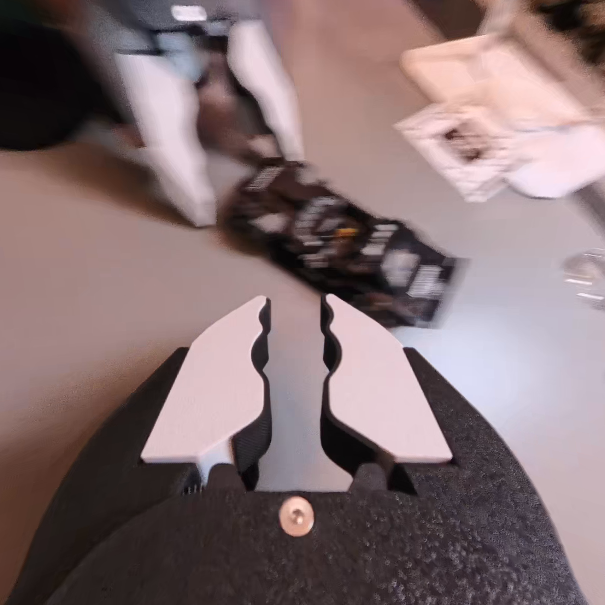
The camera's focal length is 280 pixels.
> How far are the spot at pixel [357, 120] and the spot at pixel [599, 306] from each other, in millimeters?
Just about 275 millimeters.
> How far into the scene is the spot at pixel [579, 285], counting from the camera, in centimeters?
Estimated at 25.7 centimeters.
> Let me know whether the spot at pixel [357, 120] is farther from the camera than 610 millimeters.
no
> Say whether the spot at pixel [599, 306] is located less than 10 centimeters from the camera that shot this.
no
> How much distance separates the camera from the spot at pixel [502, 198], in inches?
The depth is 11.2 inches.
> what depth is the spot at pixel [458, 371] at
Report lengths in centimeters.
I'd estimate 20.5 centimeters.
